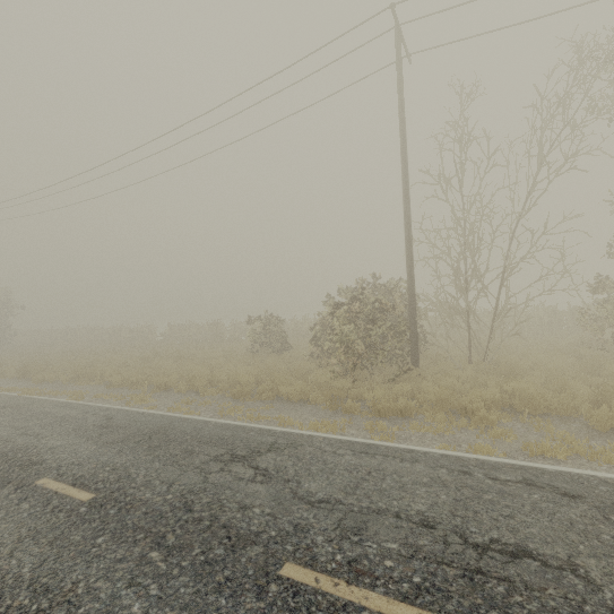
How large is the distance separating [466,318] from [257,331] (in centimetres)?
1002

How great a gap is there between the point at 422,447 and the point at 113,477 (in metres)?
5.48

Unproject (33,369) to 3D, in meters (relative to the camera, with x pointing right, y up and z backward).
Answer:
(-14.09, -3.23, -18.50)

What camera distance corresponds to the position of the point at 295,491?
5303 millimetres

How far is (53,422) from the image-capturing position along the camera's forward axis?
9.58m

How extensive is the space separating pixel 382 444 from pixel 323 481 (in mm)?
1797

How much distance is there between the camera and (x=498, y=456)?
639 centimetres

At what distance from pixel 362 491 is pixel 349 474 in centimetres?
55

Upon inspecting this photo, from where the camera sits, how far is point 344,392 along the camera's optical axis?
10.7 metres

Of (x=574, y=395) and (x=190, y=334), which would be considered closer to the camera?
(x=574, y=395)

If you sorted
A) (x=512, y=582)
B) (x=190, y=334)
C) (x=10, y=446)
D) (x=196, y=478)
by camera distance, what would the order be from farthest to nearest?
(x=190, y=334) → (x=10, y=446) → (x=196, y=478) → (x=512, y=582)

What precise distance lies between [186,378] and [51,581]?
1049 centimetres

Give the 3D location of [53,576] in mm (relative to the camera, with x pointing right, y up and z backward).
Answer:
(-2783, -2961, -3940)

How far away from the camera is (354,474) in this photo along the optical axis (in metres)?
5.74

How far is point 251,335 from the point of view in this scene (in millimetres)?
18581

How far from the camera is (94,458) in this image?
22.9 feet

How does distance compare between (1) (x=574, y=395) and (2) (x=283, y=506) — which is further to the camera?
(1) (x=574, y=395)

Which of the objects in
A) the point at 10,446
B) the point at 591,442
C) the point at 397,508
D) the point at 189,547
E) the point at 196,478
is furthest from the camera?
the point at 10,446

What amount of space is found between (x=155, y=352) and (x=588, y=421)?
20.9m

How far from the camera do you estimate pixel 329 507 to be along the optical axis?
4.85 m

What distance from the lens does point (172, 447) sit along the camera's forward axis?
288 inches

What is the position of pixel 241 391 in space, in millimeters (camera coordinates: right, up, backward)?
(-2096, -2722, -11505)

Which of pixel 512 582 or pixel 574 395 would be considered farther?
pixel 574 395
